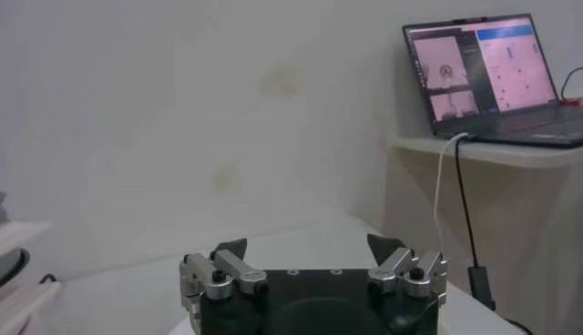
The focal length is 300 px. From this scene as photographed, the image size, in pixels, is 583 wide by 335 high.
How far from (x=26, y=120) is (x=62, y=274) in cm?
30.0

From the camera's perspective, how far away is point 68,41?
0.53 metres

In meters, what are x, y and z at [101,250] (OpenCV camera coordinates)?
(-0.387, 0.157, 0.599)

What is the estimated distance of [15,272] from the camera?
282mm

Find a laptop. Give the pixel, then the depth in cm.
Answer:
(492,77), 67.7 cm

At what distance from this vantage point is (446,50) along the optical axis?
2.187 feet

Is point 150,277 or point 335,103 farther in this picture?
point 335,103

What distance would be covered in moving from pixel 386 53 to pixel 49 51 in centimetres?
66.7

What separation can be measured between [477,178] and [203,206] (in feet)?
2.22

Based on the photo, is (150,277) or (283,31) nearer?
(150,277)

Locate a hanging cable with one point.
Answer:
[466,209]

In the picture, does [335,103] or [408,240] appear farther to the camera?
[408,240]

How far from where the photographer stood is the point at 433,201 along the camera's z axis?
77.3cm

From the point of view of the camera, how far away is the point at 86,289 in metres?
0.54

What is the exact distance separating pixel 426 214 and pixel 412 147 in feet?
0.78

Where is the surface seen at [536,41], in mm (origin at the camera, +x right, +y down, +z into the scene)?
(592, -320, 723)

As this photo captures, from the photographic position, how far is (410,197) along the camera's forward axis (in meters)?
0.76

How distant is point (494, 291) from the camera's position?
33.10 inches

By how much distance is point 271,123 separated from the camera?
644 mm
